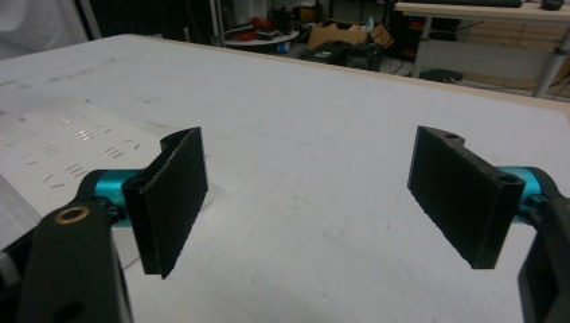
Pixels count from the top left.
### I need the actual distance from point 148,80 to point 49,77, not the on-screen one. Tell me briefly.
Best guess: 0.158 m.

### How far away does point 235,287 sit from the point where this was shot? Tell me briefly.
Somewhere near 0.153 m.

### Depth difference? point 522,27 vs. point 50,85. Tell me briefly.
Around 1.188 m deeper.

